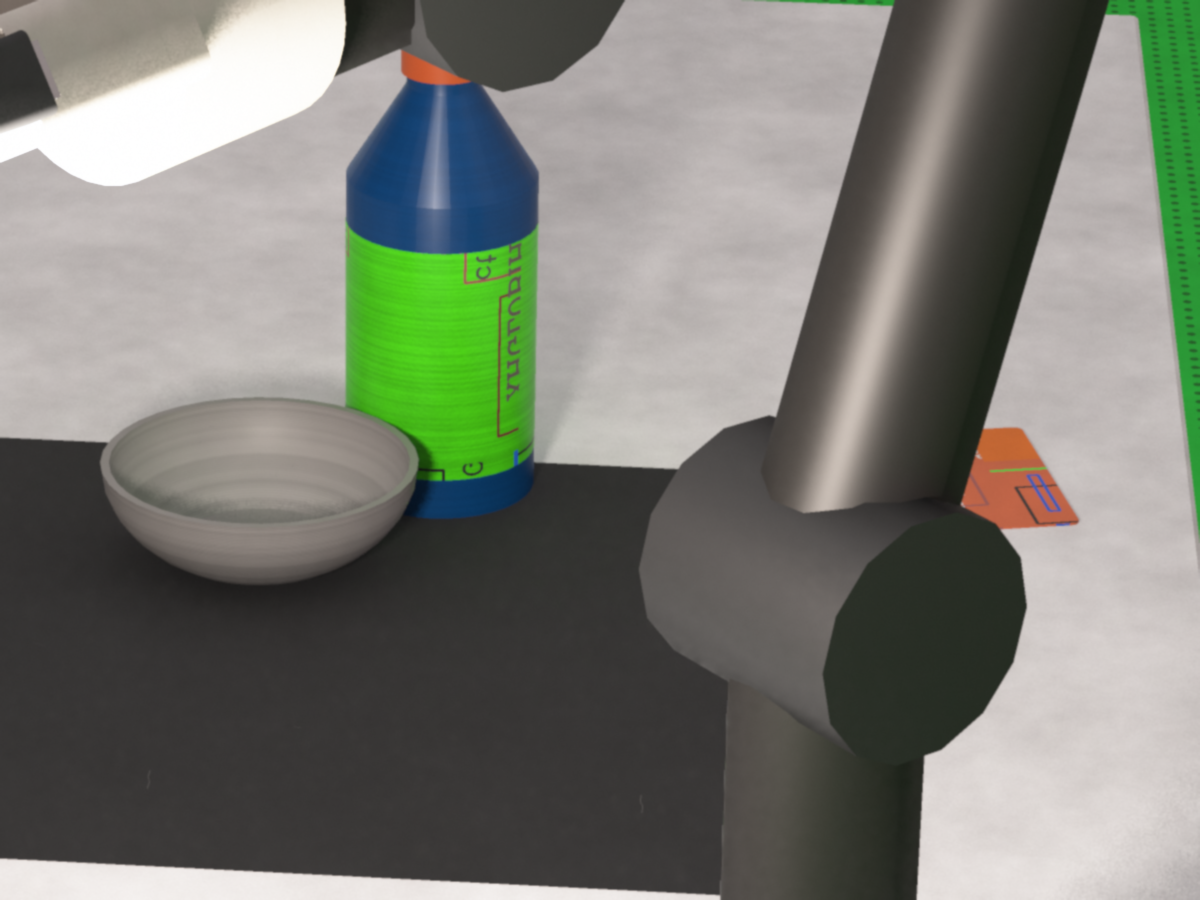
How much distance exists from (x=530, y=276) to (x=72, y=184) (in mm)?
369

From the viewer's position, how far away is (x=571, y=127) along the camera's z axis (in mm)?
2182

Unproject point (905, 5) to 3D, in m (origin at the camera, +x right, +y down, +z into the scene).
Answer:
(0.076, -0.111, 1.263)

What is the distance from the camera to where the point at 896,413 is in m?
1.27

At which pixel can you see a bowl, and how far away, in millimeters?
(259, 486), 1812 millimeters

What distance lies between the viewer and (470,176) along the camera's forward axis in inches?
69.59

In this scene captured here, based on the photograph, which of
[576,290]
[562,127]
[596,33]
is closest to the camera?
[596,33]

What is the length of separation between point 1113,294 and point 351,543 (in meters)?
0.42

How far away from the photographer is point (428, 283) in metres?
1.78

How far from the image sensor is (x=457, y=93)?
1770 mm

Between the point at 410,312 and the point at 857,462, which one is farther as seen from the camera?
the point at 410,312

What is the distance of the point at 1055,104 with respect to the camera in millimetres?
1259

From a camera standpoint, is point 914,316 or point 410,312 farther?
point 410,312

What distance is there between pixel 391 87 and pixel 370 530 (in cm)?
51.8

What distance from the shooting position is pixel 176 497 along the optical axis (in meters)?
1.80

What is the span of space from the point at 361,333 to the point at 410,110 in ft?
0.27

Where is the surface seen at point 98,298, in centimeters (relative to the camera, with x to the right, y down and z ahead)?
(-19.7, -6.0, 199.5)

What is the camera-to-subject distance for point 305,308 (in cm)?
199.0
